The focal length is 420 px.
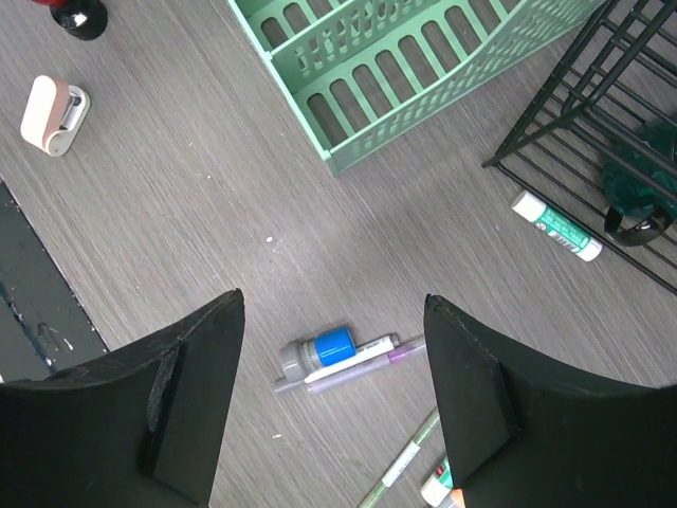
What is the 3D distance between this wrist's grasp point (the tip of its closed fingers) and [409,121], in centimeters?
23.6

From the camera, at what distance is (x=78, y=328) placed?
0.39m

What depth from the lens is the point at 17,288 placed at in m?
0.40

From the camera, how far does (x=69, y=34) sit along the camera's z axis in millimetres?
381

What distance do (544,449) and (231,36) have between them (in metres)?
0.41

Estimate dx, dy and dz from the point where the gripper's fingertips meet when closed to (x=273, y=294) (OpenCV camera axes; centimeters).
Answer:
(-5.9, 2.0, 23.4)

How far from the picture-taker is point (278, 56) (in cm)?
29.2

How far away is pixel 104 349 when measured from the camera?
1.292 ft

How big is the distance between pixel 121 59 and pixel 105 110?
49 millimetres

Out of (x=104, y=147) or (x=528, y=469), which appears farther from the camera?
(x=104, y=147)

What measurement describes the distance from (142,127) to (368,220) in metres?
0.23

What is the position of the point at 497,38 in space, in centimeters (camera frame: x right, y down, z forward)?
(9.6, -13.1, 25.1)

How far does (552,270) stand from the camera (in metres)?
0.37

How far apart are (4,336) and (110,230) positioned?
148 millimetres

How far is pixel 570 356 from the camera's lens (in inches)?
14.59

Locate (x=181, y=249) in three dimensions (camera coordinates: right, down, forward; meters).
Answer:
(-0.148, -0.004, 0.385)

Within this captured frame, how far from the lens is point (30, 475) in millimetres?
52

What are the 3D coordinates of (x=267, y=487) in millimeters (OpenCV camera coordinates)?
(-70, 224, 393)

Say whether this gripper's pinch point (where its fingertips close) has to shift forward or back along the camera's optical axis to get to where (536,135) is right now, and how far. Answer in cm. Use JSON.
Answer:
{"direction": "forward", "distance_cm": 10.8}

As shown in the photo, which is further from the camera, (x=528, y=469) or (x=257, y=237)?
(x=257, y=237)

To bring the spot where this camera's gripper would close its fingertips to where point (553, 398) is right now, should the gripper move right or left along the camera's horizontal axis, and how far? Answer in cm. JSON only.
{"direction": "right", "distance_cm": 3.3}

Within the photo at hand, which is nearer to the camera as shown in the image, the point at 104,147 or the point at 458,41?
the point at 458,41

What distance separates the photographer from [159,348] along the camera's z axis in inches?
3.55

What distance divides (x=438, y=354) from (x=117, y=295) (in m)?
0.36

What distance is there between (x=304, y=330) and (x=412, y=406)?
0.12m
